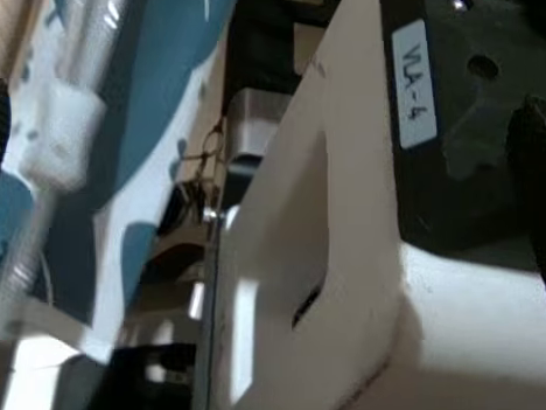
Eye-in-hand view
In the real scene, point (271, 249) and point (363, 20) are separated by fourteen centimetres, point to point.
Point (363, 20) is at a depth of twenty-four centimetres.
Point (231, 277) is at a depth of forty centimetres.
